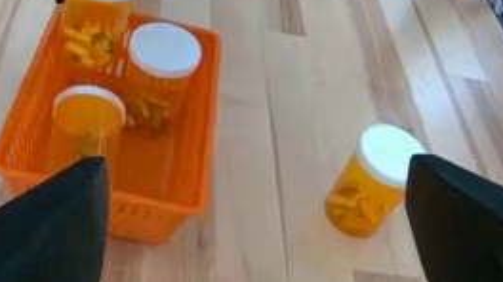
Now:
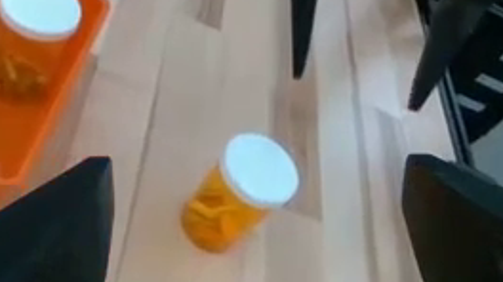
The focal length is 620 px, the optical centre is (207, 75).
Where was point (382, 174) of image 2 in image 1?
[484, 133]
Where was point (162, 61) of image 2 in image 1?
[265, 76]
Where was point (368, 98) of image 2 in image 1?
[453, 68]
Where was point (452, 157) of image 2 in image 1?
out of view
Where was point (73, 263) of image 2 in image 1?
on the gripper
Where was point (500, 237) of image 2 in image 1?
on the gripper
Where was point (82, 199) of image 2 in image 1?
on the gripper
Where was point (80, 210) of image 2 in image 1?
on the gripper
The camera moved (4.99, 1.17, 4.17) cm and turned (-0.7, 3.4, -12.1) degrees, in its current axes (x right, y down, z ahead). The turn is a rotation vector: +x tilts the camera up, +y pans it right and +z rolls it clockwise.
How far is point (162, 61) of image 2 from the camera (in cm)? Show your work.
In image 1: (265, 76)
Lens distortion: small
Corrected for the turn = (265, 76) rotated by (0.7, -3.4, 12.1) degrees = (228, 77)
Shift in x = 228 - 162 = 66 px
Pixels from centre = 228 - 207 = 21 px
Depth = (focal length * move right - pixels from centre * move ahead) / shift = (620 * 4.99 - 21 * 4.17) / 66 = (3093.8 - 87.57) / 66 = 3006.23 / 66 = 45.5 cm
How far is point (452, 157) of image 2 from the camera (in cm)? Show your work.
In image 1: out of view, so can't triangulate
Estimated depth ≈ 54.2 cm
